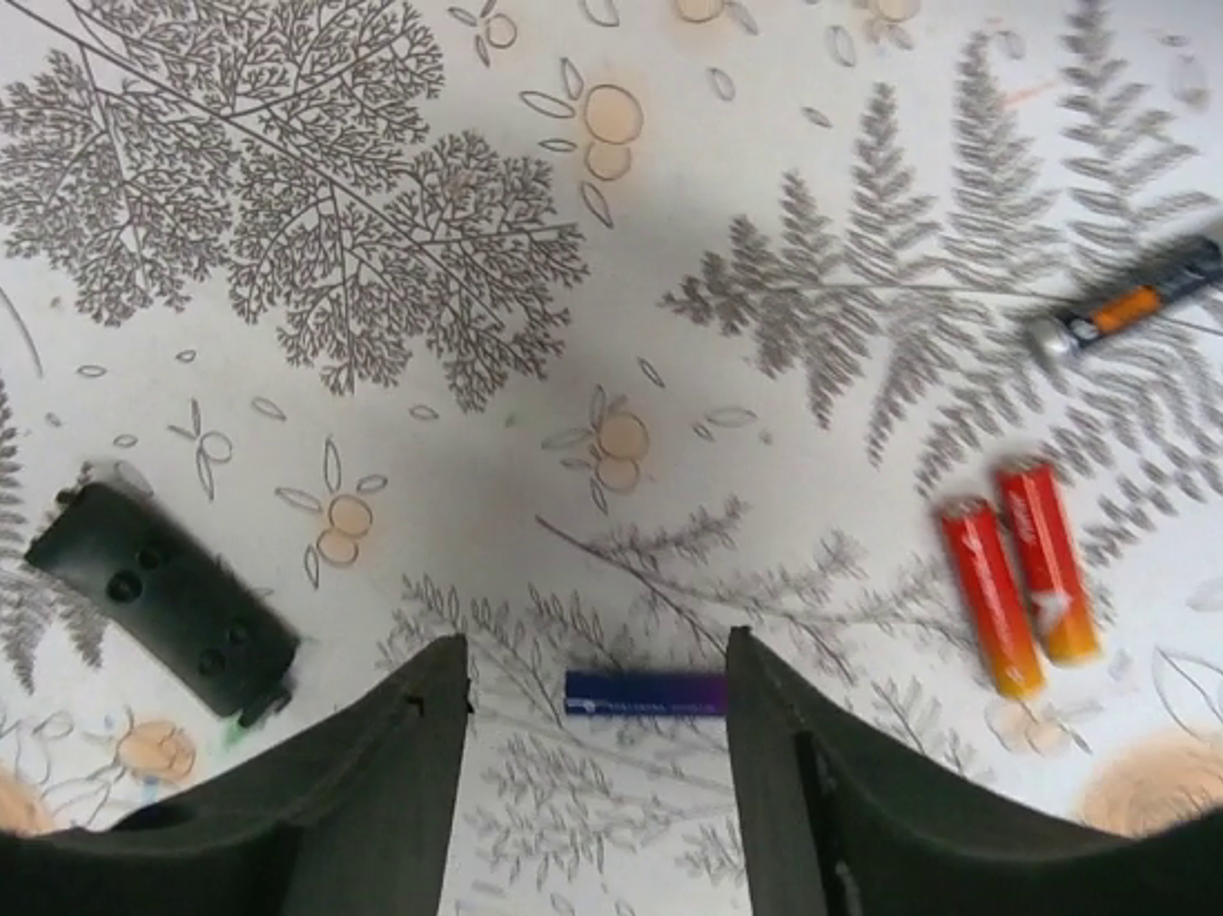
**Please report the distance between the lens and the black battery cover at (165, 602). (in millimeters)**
193

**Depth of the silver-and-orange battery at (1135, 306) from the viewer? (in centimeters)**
15.4

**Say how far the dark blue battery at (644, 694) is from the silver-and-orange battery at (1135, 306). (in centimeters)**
11.9

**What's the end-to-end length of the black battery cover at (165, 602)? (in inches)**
2.4

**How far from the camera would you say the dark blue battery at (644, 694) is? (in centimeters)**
19.0

